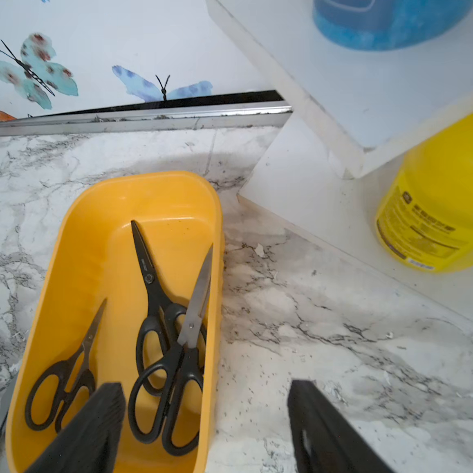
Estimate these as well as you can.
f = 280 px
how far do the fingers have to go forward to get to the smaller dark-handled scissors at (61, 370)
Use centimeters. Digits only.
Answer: 10.6
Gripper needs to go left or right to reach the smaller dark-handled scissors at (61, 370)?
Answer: left
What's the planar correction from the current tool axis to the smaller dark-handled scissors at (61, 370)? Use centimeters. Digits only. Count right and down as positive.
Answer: [-12.1, 11.3]
